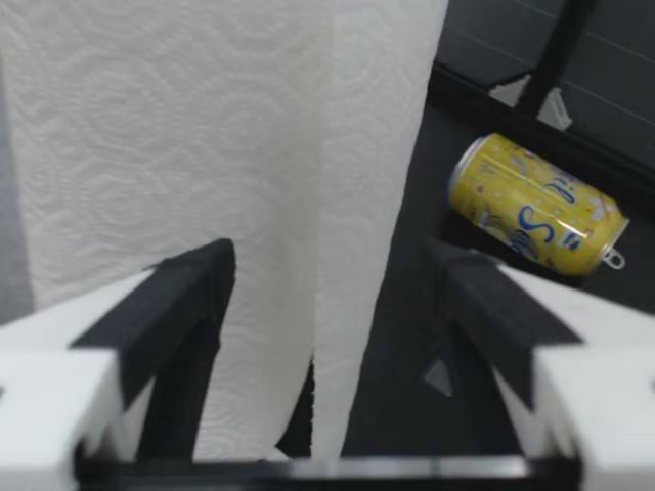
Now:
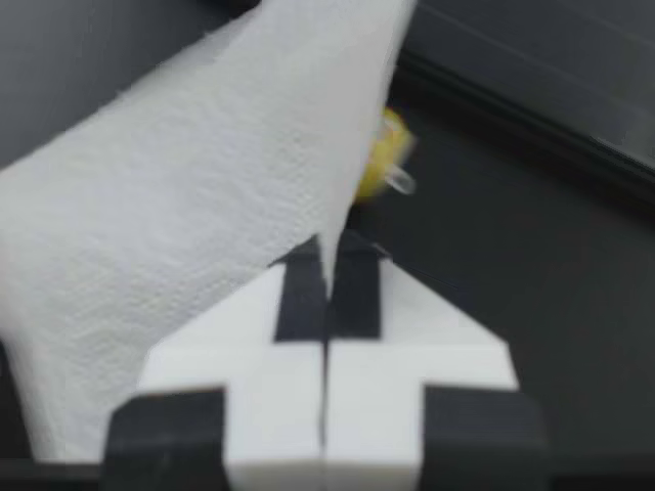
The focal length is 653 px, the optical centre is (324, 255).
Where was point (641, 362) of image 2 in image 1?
out of view
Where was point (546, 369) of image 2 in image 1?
out of view
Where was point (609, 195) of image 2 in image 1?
out of view
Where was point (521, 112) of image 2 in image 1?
out of view
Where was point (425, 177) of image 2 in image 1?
[635, 262]
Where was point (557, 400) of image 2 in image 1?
out of view
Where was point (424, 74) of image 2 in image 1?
[633, 174]
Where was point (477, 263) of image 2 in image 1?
out of view
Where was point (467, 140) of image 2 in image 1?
out of view
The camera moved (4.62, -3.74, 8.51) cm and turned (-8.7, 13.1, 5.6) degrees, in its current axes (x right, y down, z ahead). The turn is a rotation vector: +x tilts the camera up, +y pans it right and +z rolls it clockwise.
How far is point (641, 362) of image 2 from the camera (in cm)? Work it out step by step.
Match in image 1: out of view, so can't triangulate
Depth ≈ 39.0 cm
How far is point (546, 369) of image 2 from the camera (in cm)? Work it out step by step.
Match in image 1: out of view, so can't triangulate
Depth ≈ 36.4 cm
